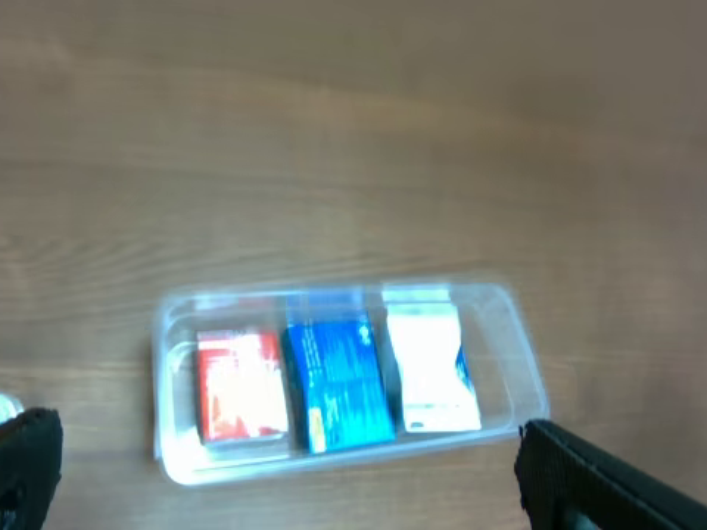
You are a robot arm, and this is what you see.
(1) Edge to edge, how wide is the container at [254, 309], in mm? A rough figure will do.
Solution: 173 mm
